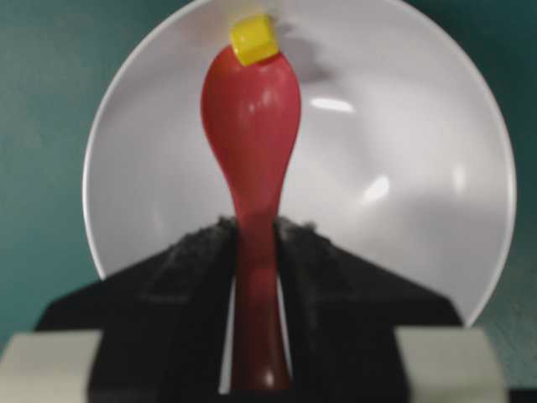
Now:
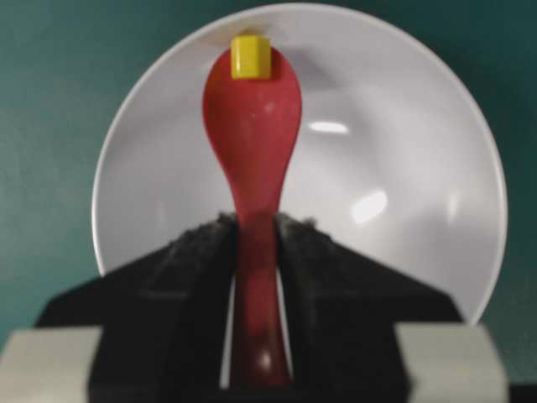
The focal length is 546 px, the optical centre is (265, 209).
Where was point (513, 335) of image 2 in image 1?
[507, 309]
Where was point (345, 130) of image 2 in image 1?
[347, 105]
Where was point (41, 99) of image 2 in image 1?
[21, 64]
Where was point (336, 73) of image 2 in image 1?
[340, 46]
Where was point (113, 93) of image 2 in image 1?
[99, 59]
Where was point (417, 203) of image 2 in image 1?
[420, 184]
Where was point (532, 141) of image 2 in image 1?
out of view
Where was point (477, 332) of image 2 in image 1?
on the gripper
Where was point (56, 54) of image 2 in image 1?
[35, 15]
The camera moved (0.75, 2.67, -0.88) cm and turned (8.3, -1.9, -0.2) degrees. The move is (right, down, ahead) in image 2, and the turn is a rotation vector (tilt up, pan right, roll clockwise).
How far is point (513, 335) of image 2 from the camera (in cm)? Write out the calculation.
Same point in image 1: (507, 309)
Lens distortion: small
With the camera's turn undone = (507, 309) rotated by (-8.3, 1.9, 0.2) degrees = (538, 397)
Shift in y = 397 - 335 = 62 px
Pixels from centre = 397 - 209 = 188 px
Depth = (focal length × move down - pixels from centre × move ahead) / shift = (546 × 2.67 - 188 × (-0.88)) / 62 = (1457.82 - (-165.44)) / 62 = 1623.26 / 62 = 26.2 cm
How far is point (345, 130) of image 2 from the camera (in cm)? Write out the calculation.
Same point in image 1: (347, 105)
Lens distortion: small
With the camera's turn undone = (347, 105) rotated by (-8.3, 1.9, 0.2) degrees = (364, 185)
Shift in y = 185 - 130 = 55 px
Pixels from centre = 185 - 209 = -24 px
Depth = (focal length × move down - pixels from centre × move ahead) / shift = (546 × 2.67 - (-24) × (-0.88)) / 55 = (1457.82 - 21.12) / 55 = 1436.7 / 55 = 26.1 cm
